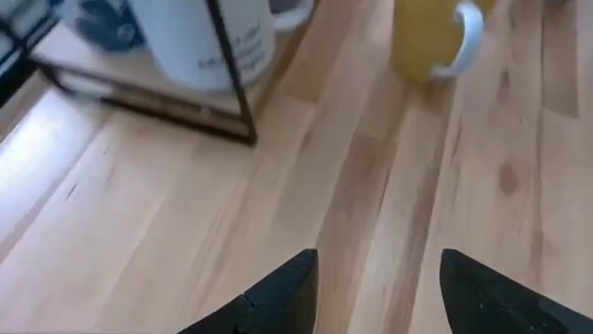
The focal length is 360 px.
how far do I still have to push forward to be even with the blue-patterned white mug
That'd be 19.5cm.

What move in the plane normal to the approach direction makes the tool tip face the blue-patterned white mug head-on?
You'd go 19.6cm to the left and 9.3cm up.

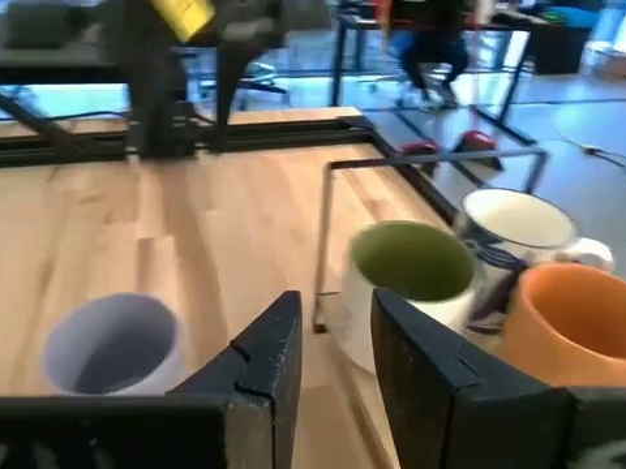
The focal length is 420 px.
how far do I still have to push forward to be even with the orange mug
That'd be 16.0cm.

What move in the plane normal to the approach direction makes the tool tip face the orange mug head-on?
You'd go 19.9cm to the right and 11.5cm down.

